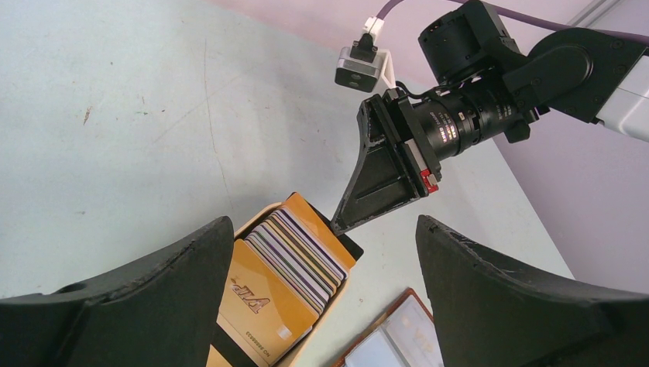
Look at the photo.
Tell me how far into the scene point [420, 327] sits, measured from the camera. 35.6 cm
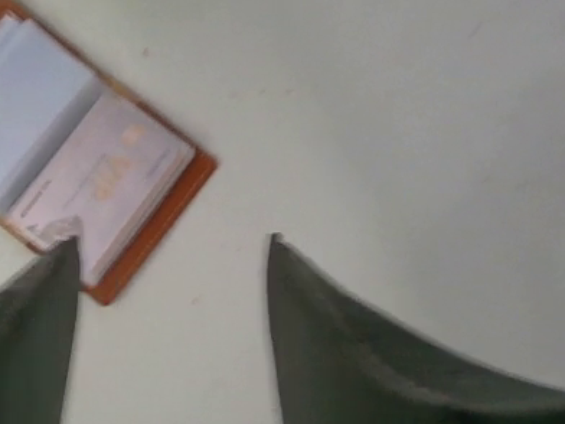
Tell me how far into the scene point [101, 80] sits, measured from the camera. 33.5 cm
